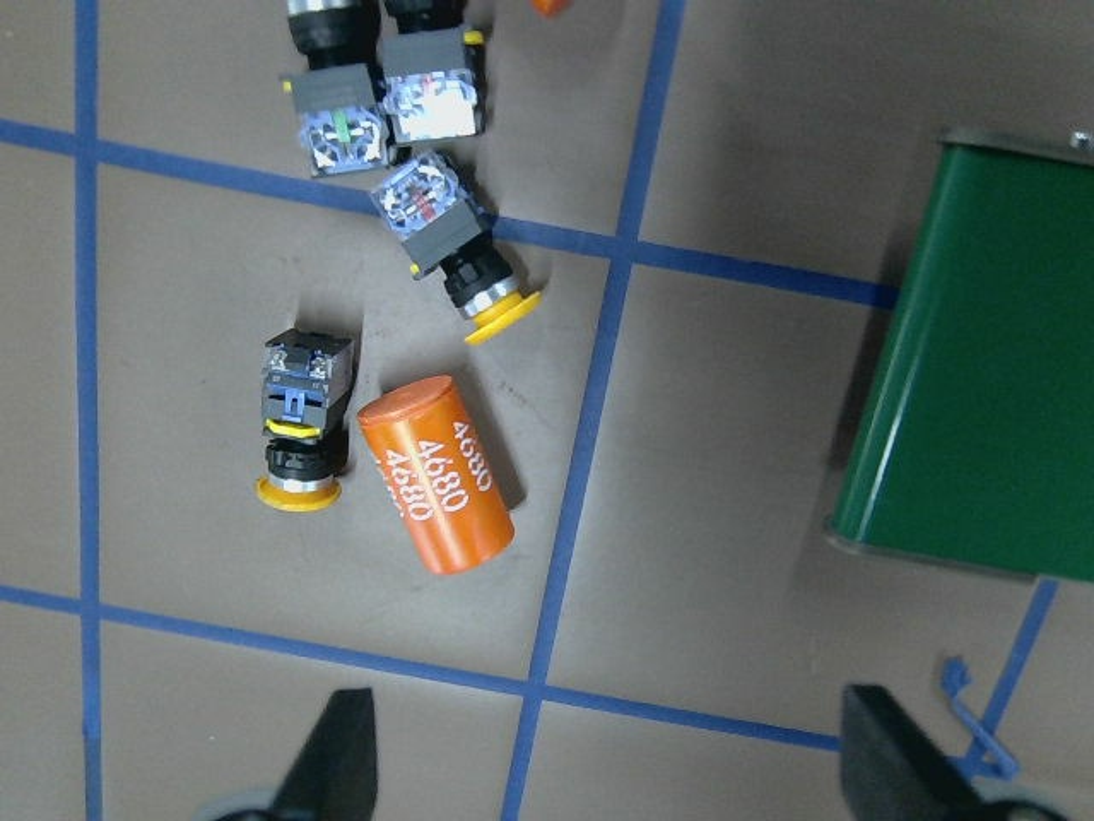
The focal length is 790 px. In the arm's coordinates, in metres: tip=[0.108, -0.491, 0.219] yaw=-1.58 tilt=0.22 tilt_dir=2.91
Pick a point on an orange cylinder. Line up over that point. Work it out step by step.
Orange cylinder: pixel (419, 431)
Where the gripper would land: (600, 385)
Error right in the image ≈ -0.078 m
Error up in the image ≈ -0.008 m
Image right, in the arm's axes = (cos(yaw), sin(yaw)) = (cos(-1.58), sin(-1.58)) = (-0.009, -1.000)
Image up, in the arm's axes = (-sin(yaw), cos(yaw)) = (1.000, -0.009)
Move = error right * image right + error up * image up = -0.078 * (-0.009, -1.000) + (-0.008) * (1.000, -0.009) = (-0.007, 0.078) m
Goal = tip + move = (0.108, -0.491) + (-0.007, 0.078) = (0.101, -0.413) m
Length of the move = sqrt((-0.007)^2 + 0.078^2) = 0.078 m
Lined up to begin with (within 0.02 m)? 0.078 >= 0.02, so no
